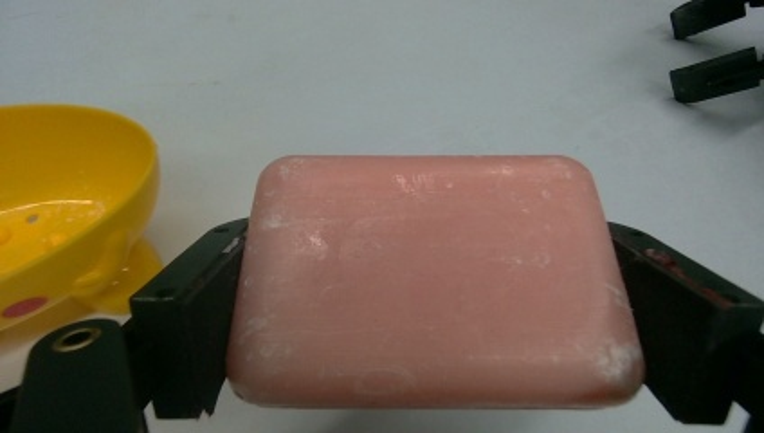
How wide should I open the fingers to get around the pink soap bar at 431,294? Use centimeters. 4.9 cm
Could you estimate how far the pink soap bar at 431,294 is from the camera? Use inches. Roughly 2.8 in.
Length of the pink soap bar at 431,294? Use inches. My estimate is 2.9 in.
